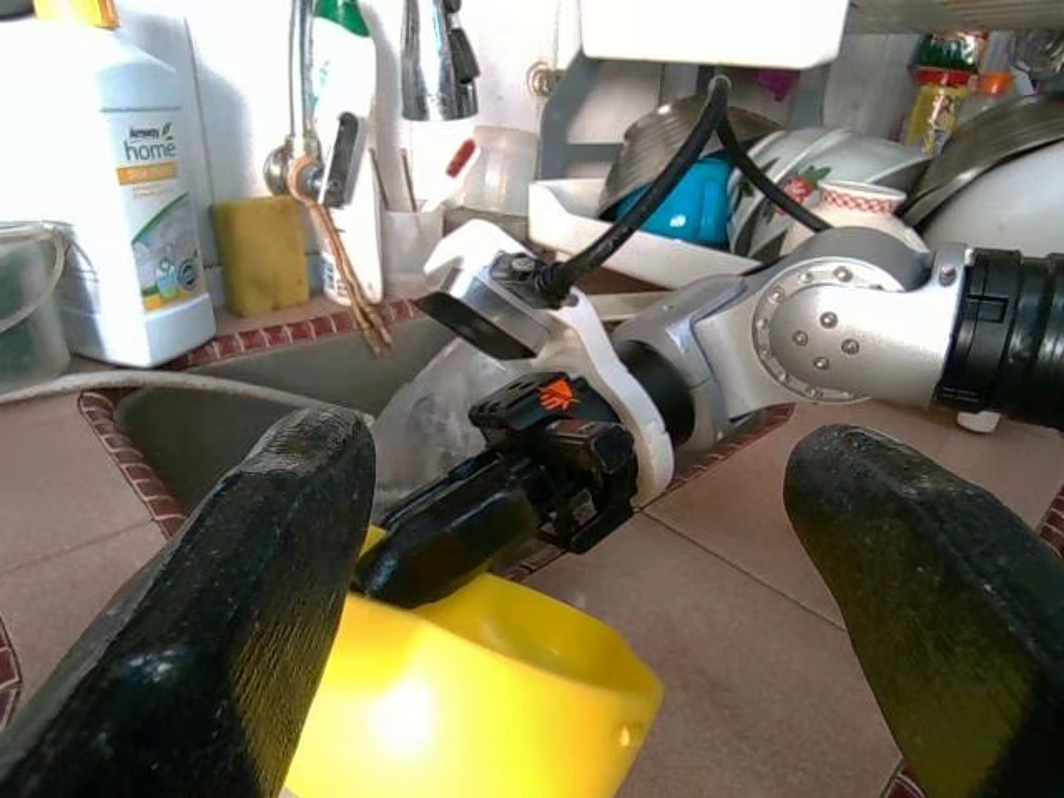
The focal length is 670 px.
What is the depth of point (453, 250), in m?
0.231
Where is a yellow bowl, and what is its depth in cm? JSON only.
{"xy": [492, 690], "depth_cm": 14.4}
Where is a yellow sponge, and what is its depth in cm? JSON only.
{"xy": [256, 231], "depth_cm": 53.8}
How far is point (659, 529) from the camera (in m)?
0.324
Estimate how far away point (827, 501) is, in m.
0.092
